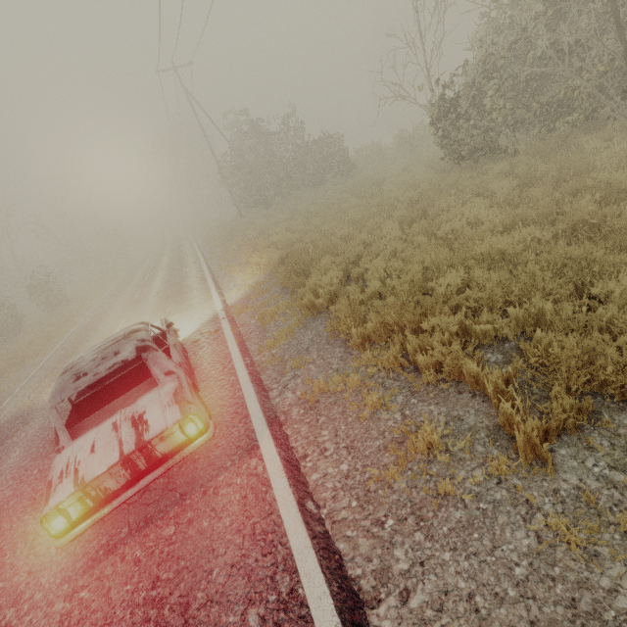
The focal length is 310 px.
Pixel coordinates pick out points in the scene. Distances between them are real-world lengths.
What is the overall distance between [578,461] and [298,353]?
3.92m

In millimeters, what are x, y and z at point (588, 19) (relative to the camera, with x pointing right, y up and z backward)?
(6567, 7036, -7492)

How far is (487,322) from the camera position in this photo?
4.05 meters

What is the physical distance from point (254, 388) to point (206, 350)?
2.38 metres

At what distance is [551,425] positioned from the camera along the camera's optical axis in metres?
2.54

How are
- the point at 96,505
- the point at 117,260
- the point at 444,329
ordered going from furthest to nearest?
the point at 117,260
the point at 444,329
the point at 96,505

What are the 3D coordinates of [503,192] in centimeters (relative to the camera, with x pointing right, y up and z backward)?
(417, 266, -689)

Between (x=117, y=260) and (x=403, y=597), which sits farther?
(x=117, y=260)

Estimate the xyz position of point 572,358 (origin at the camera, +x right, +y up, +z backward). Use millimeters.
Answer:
(2215, -381, -2680)

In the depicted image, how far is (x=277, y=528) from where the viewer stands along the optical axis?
286 cm

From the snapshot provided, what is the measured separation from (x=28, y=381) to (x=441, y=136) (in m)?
15.9

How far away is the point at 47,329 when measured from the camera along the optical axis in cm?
1720

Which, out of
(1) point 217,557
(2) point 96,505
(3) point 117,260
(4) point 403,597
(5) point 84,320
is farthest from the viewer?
(3) point 117,260

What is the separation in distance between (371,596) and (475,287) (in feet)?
12.4

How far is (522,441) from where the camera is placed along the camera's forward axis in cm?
254

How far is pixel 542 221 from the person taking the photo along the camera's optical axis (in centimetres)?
571

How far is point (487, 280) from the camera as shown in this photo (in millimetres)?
4422

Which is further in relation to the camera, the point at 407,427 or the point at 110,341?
the point at 110,341

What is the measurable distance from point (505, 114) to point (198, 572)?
12080mm

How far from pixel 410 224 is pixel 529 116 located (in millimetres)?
5600

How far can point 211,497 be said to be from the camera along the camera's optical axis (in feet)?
11.2
